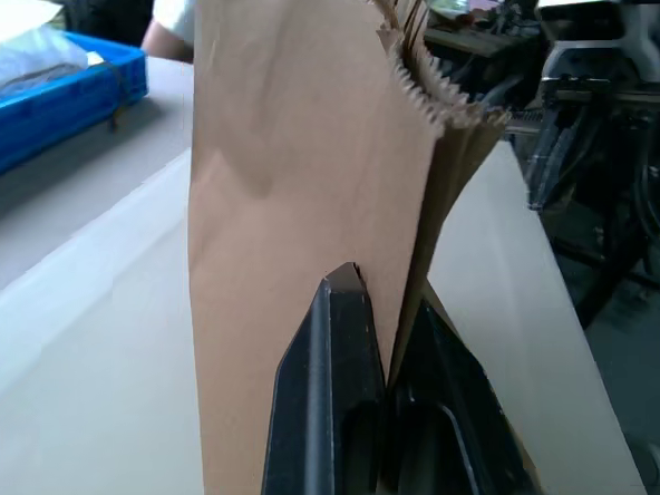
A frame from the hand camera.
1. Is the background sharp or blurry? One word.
Blurry
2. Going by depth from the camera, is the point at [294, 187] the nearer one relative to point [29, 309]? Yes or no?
yes
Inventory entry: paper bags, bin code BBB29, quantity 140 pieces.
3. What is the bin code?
The bin code is BBB29.
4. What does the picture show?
A black two-fingered gripper is at a brown paper bag standing over a white surface, with a blue bin and dark equipment in the background.
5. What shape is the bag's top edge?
It is zigzag, like small saw teeth.
